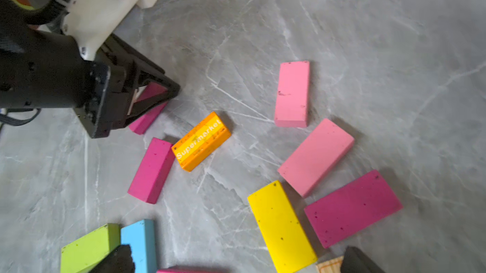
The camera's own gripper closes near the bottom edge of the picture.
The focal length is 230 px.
Robot, how far are your fingertips from the yellow block (inches)? Roughly is fine. Reply in plain English. -> It's 4 inches.
